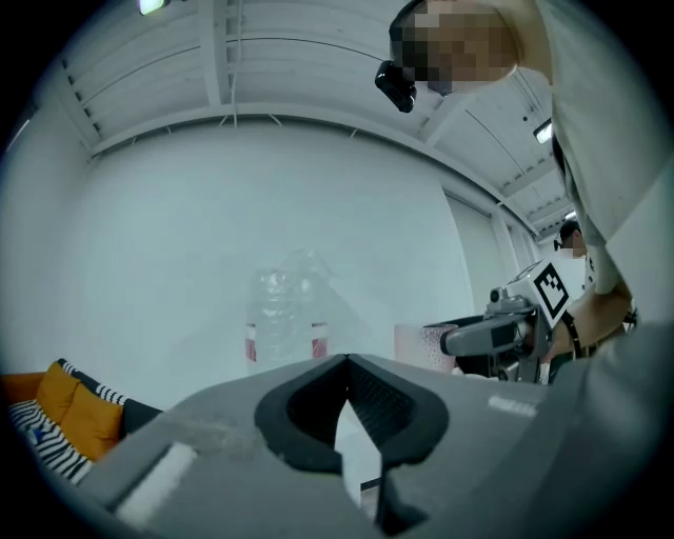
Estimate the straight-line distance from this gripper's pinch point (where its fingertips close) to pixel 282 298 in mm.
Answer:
336

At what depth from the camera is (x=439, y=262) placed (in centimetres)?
106.7

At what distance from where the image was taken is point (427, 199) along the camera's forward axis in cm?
120.9

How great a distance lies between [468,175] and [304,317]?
2305mm

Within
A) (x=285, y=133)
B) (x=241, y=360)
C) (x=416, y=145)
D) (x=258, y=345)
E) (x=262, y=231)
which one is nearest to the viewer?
(x=258, y=345)

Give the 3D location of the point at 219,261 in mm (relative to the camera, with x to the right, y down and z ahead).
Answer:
(-611, -60, 694)

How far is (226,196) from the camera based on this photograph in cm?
77.5

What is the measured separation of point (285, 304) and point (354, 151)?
4.369ft

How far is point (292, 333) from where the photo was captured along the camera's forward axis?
15.46 inches

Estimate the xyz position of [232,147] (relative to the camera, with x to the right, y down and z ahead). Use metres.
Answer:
(-0.788, -0.920, 0.850)

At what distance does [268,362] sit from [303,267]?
0.909 ft

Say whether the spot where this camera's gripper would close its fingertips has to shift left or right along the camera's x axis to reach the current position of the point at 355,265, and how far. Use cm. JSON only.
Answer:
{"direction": "right", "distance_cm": 7.7}

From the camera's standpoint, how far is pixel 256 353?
0.365m

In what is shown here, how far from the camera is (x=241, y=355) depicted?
24.58 inches

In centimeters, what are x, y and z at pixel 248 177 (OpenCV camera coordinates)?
(-58.2, -60.9, 83.5)

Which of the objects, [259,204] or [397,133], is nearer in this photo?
[259,204]

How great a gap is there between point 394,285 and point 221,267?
945 mm

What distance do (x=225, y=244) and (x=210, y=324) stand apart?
1.344 ft

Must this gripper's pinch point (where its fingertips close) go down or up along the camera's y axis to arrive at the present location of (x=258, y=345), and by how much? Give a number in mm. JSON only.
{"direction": "down", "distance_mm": 137}

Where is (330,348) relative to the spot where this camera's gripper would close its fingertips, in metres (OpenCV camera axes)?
(-0.056, 0.319, 0.626)

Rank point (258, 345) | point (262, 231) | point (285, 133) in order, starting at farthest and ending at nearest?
point (285, 133)
point (262, 231)
point (258, 345)

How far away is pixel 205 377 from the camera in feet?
1.801

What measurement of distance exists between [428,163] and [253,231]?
181.9 cm

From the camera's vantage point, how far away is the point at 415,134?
3.804 ft

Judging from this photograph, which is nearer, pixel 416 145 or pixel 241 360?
pixel 241 360

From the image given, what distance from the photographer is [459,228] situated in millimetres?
1431

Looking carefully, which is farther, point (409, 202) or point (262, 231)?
point (409, 202)
